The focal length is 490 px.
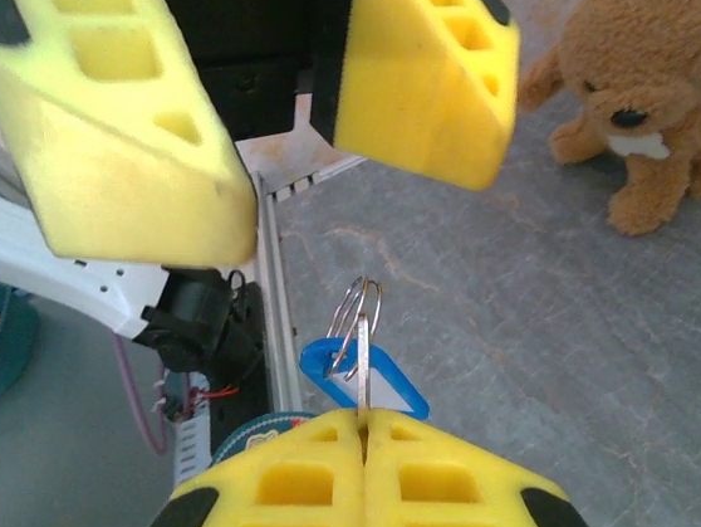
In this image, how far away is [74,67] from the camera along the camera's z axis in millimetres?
64

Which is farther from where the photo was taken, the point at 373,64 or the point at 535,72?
the point at 535,72

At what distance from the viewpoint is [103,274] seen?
1.343 feet

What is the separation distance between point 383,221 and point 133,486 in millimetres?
389

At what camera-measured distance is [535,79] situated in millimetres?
421

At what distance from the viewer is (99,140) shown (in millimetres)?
63

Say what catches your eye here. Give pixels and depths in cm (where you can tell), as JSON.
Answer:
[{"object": "keys", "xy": [363, 351]}, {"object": "wire keyring", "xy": [354, 305]}, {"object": "grey table", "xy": [614, 367], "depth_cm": 39.1}, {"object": "blue tag", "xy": [386, 386]}, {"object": "brown teddy bear", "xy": [646, 96], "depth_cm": 32.8}]

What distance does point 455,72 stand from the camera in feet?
0.31

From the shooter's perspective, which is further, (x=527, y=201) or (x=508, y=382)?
(x=527, y=201)

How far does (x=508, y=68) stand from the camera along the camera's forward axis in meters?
0.10

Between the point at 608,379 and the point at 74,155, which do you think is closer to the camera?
the point at 74,155

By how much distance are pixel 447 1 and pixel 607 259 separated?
1.325 feet

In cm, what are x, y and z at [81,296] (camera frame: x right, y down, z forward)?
(-21.7, 2.6, 40.2)

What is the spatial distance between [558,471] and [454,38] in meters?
0.36

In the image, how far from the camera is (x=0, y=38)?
0.204ft

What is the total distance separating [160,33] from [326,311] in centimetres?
48.0

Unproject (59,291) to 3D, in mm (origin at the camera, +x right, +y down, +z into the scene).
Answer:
(-233, 22, 399)

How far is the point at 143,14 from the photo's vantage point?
0.240ft
